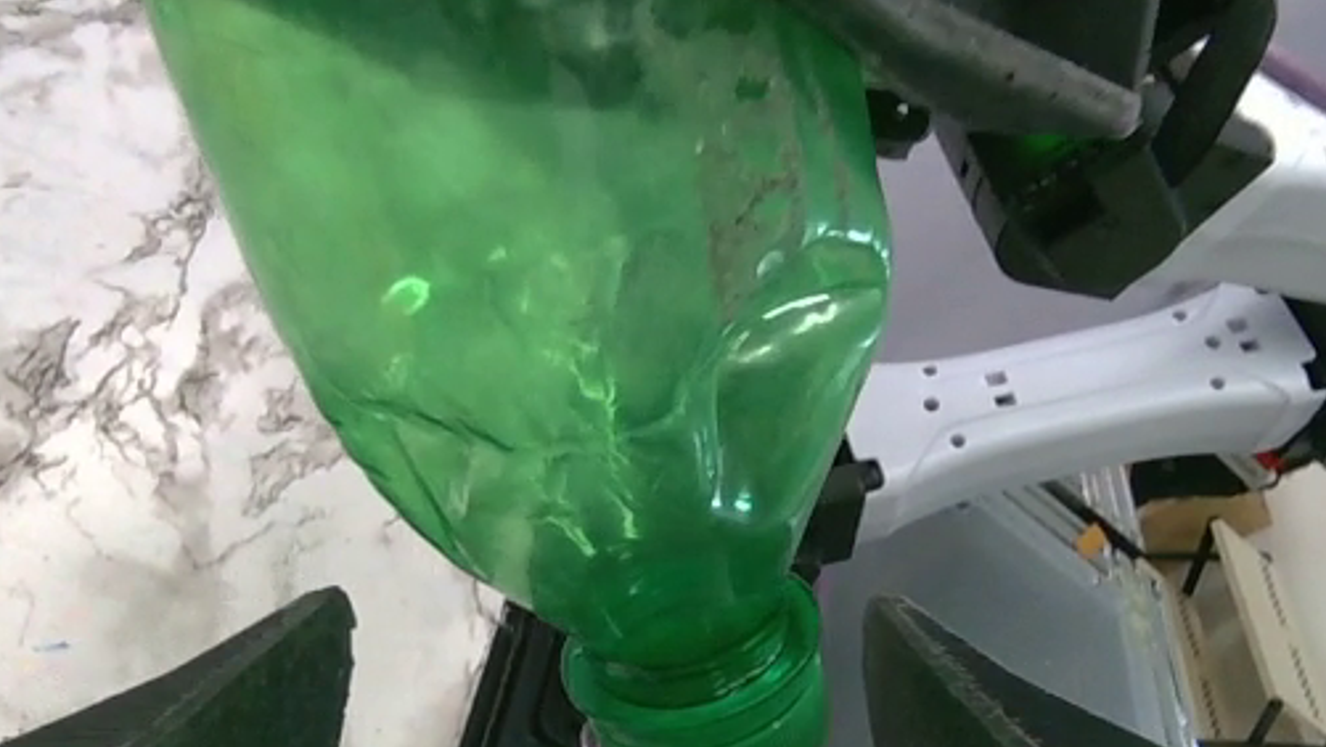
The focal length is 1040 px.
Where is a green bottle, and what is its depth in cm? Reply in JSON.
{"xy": [546, 176], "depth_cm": 7.9}
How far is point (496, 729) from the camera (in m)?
0.426
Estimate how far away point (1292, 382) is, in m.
0.398
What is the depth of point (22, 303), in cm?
38.9
